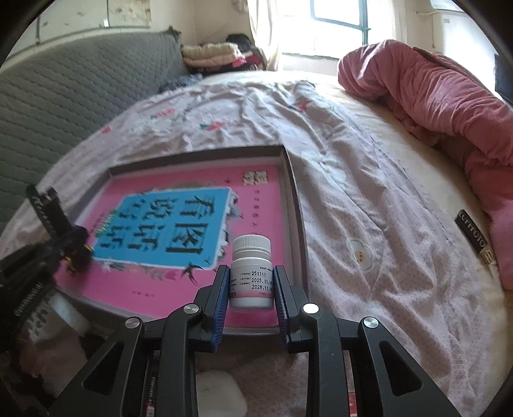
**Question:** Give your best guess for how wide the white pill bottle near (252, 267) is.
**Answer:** about 2.4 centimeters

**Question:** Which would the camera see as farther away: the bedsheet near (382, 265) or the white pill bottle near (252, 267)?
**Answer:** the bedsheet

